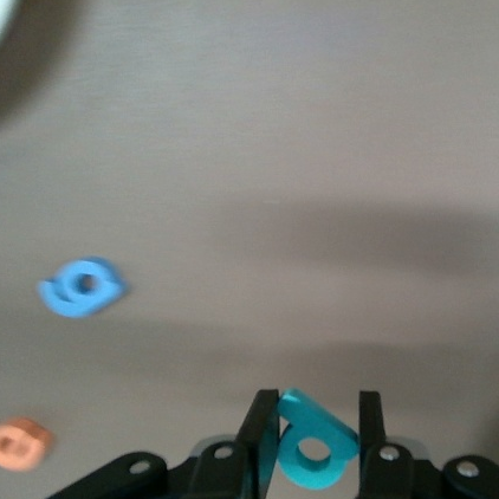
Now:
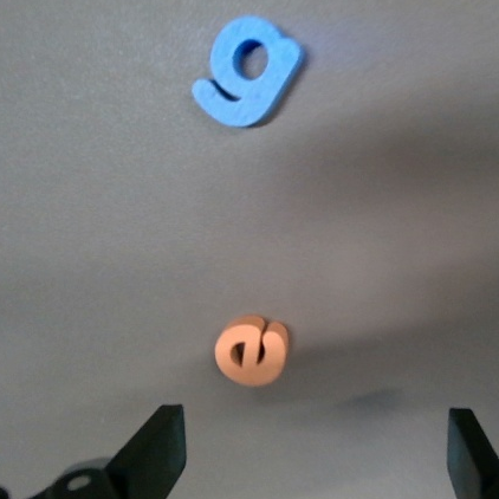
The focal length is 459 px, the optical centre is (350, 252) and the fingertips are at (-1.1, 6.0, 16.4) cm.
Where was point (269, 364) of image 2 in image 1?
[25, 459]
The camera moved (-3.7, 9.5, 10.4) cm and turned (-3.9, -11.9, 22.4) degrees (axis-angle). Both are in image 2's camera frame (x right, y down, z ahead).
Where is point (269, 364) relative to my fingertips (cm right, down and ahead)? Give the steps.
Same point in image 1: (25, 459)
Lens distortion: small
Without the rotation = (25, 459) rotated by (3.9, 11.9, -22.4) degrees = (238, 483)
Shift in y = 483 - 364 = 119 px
Pixels from centre = 483 - 252 = 231 px
Depth = (focal length · move down - pixels from centre · move ahead) / shift = (459 · 9.5 - 231 · 10.4) / 119 = (4360.5 - 2402.4) / 119 = 1958.1 / 119 = 16.5 cm
Right of the camera = (x - centre x) · depth / focal length = (269 - 350) · 16.5 / 459 = -2.9 cm
Down from the camera = (y - centre y) · depth / focal length = (364 - 252) · 16.5 / 459 = 4.0 cm
From the fingertips = (right, down, depth) - fingertips = (-2.9, 4.0, 16.5) - (-1.1, 6.0, 16.4) = (-1.8, -2.0, 0.1) cm
Between the fingers? no
